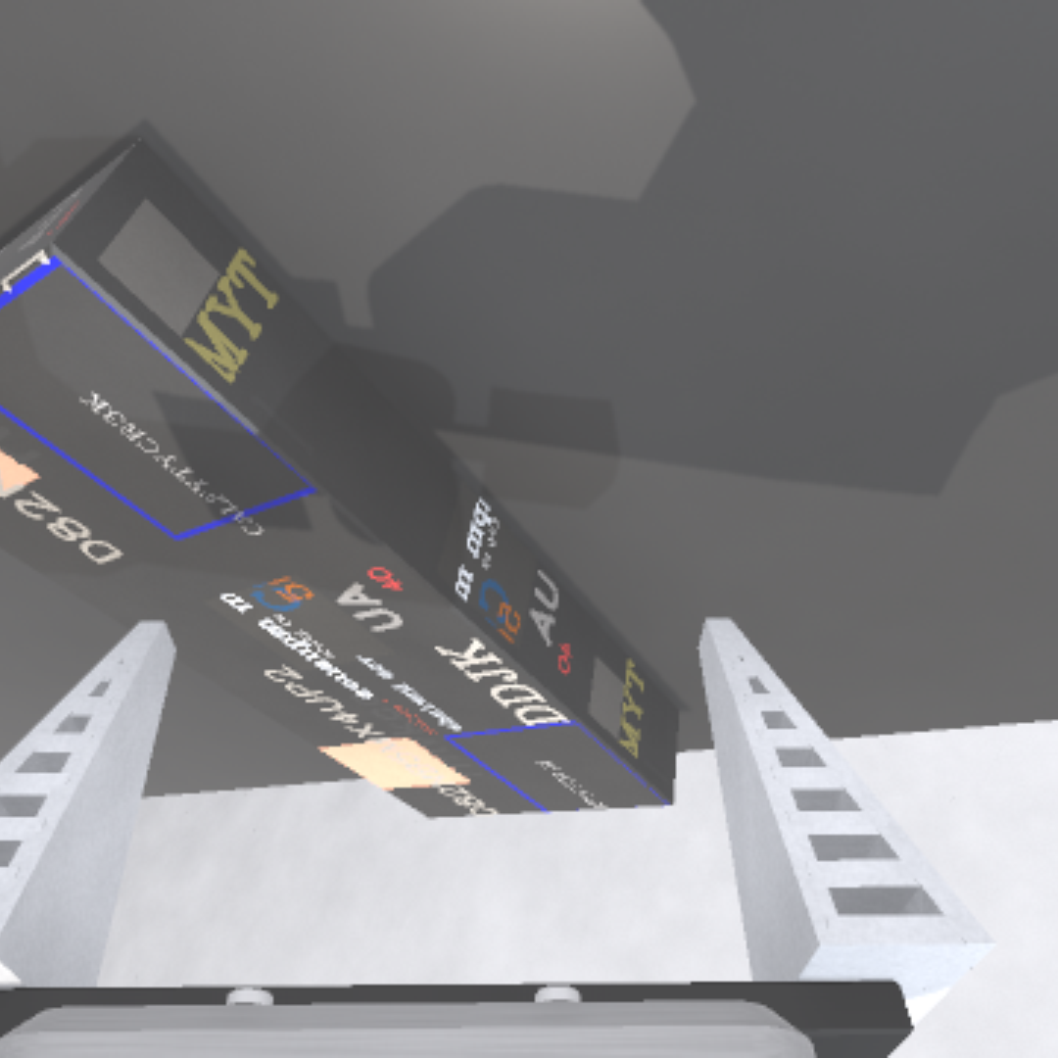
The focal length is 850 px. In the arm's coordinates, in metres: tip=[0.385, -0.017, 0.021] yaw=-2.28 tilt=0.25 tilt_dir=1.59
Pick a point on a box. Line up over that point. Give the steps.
Box: at (254, 506)
Going straight down, the gripper lands at: (489, 434)
Gap right in the picture ~ -0.040 m
Gap up in the picture ~ 0.005 m (measured parallel to the ground, though from here the point appears below the landing spot)
Picture right, in the arm's axes = (cos(yaw), sin(yaw)) = (cos(-2.28), sin(-2.28)) = (-0.651, -0.759)
Picture up, in the arm's axes = (-sin(yaw), cos(yaw)) = (0.759, -0.651)
Move = gap right * picture right + gap up * picture up = -0.040 * (-0.651, -0.759) + 0.005 * (0.759, -0.651) = (0.030, 0.027) m
Target = tip + move = (0.385, -0.017) + (0.030, 0.027) = (0.415, 0.010) m
Distance to move = sqrt(0.030**2 + 0.027**2) = 0.040 m
Lined up to begin with (within 0.02 m)? 0.040 >= 0.02, so no
